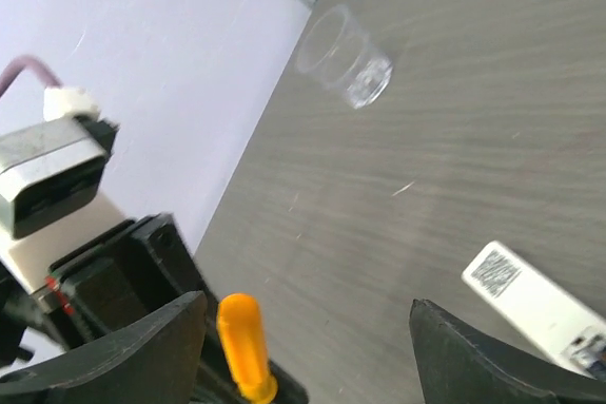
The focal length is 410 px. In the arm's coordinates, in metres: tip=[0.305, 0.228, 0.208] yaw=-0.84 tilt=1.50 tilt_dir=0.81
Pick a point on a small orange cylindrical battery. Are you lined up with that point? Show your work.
Small orange cylindrical battery: pixel (239, 315)
Going straight down, the gripper lands at: (529, 399)
Offset right in the picture: about -0.022 m
Offset up in the picture: about -0.002 m
Picture right, in the arm's axes = (cos(yaw), sin(yaw)) = (cos(-0.84), sin(-0.84)) = (0.667, -0.745)
Picture up, in the arm's axes = (-sin(yaw), cos(yaw)) = (0.745, 0.667)
Move = offset right * picture right + offset up * picture up = -0.022 * (0.667, -0.745) + (-0.002) * (0.745, 0.667) = (-0.016, 0.015) m
Goal = tip + move = (0.305, 0.228) + (-0.016, 0.015) = (0.289, 0.243) m
Distance to move = sqrt((-0.016)^2 + 0.015^2) = 0.022 m
Lined up (within 0.02 m)? 0.022 >= 0.02, so no
